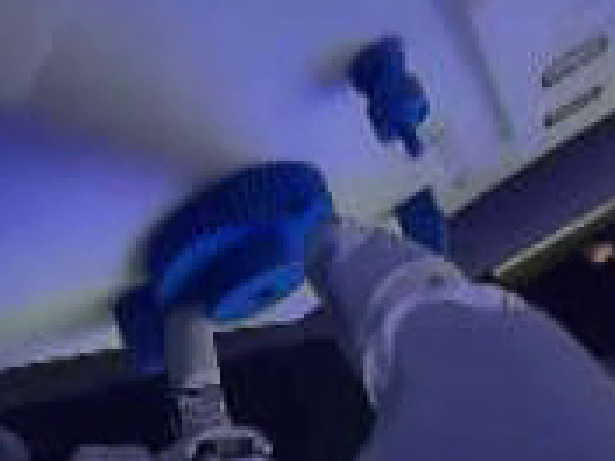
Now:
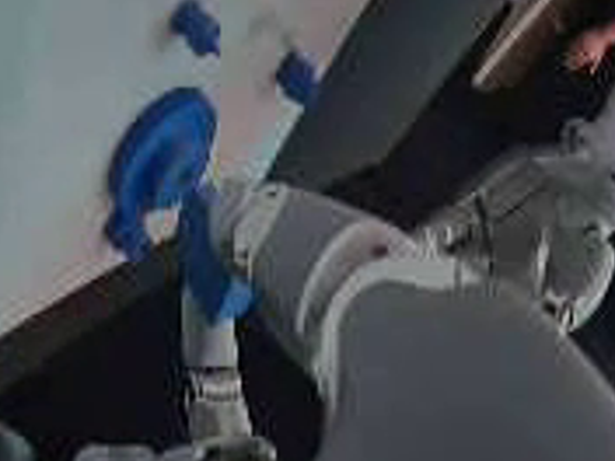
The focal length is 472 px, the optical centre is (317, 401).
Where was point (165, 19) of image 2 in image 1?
[354, 53]
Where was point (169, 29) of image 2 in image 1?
[348, 71]
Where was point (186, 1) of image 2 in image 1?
[391, 43]
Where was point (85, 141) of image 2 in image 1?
[159, 164]
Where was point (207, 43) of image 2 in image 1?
[408, 125]
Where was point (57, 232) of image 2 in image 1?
[62, 276]
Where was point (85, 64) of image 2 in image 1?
[225, 31]
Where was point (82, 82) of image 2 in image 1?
[204, 59]
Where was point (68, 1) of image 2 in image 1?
out of view
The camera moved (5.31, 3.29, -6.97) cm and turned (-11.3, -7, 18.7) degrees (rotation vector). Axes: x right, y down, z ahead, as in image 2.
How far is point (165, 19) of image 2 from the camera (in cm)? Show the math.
Same point in image 1: (354, 53)
Lens distortion: too large to triangulate
Depth ≈ 14.9 cm
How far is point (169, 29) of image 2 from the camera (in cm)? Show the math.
Same point in image 1: (348, 71)
Lens distortion: too large to triangulate
Depth ≈ 15.6 cm
